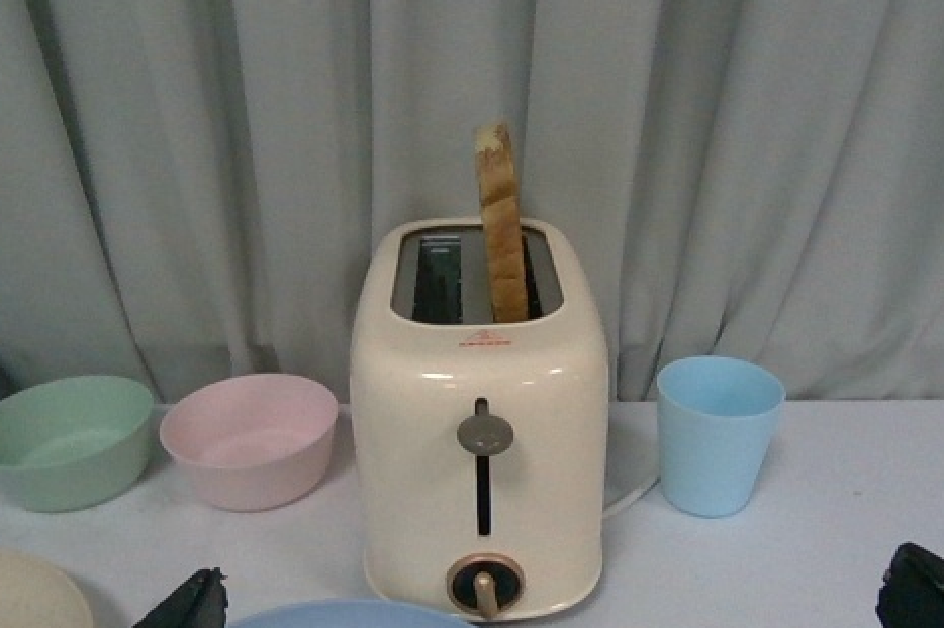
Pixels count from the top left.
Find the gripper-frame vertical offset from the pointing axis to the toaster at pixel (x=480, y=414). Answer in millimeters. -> down: 119 millimeters
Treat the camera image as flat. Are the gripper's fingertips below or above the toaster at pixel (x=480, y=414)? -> below
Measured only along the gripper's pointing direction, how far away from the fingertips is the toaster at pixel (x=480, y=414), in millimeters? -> 231 millimeters
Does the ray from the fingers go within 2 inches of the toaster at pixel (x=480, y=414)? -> no
